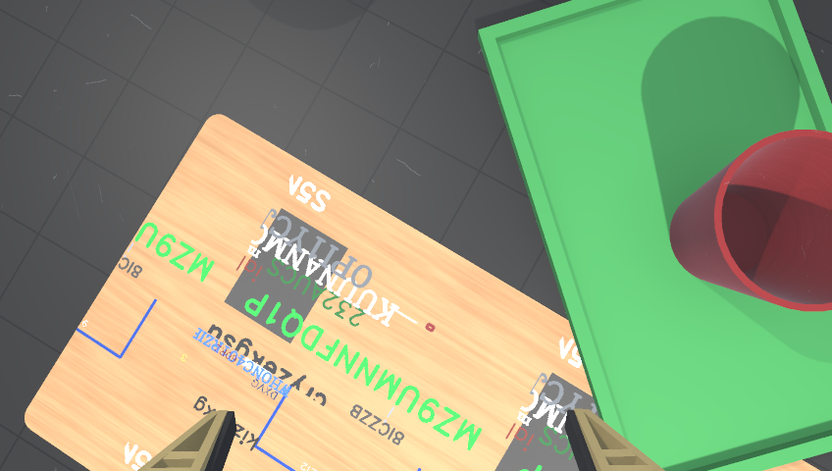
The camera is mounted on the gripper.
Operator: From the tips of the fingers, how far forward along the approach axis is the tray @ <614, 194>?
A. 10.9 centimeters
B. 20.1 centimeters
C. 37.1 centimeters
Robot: B.
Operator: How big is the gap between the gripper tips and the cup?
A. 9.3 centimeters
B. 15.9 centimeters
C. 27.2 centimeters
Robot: C.
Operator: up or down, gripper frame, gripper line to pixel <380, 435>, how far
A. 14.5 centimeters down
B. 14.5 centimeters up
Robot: A.
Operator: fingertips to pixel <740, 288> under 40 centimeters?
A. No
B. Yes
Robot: B.
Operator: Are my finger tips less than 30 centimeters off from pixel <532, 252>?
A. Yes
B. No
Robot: A.
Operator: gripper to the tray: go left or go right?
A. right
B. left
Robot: A.
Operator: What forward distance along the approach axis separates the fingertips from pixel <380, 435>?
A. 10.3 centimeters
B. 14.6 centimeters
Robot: B.
